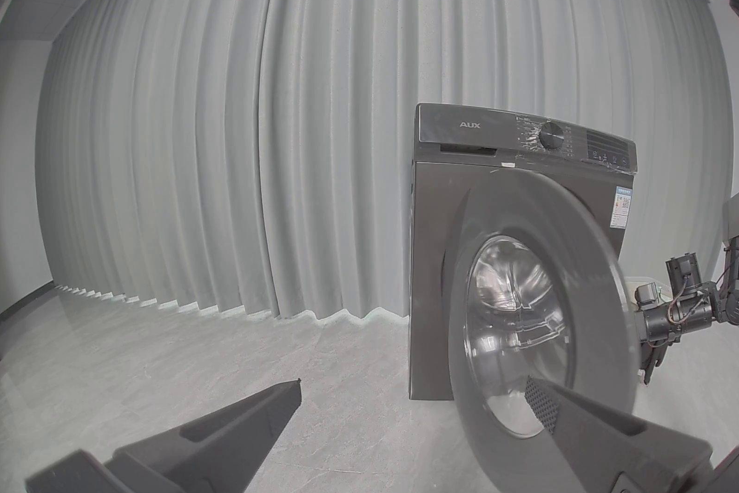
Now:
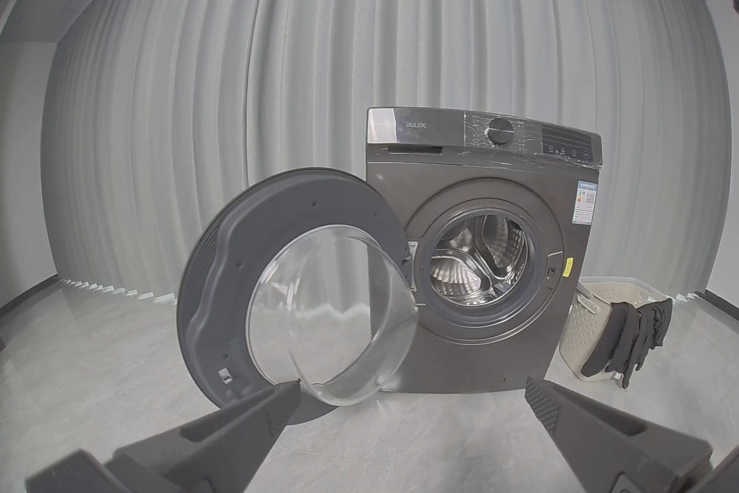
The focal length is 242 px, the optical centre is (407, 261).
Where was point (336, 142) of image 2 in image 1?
[357, 141]
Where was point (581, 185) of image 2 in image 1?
[619, 190]
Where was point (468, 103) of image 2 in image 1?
[492, 104]
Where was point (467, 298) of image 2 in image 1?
[498, 302]
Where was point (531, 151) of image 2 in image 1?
[577, 156]
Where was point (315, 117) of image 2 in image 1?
[333, 114]
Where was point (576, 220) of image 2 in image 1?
[613, 224]
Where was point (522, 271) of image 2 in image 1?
[560, 275]
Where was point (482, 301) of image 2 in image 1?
[512, 305]
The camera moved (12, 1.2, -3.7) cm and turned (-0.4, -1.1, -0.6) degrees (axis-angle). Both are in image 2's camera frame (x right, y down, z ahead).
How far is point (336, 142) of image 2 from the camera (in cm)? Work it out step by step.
Match in image 1: (357, 141)
Lens distortion: too large to triangulate
Estimated depth ≈ 95.2 cm
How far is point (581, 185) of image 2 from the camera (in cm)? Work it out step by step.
Match in image 1: (619, 190)
Lens distortion: too large to triangulate
Estimated depth ≈ 50.8 cm
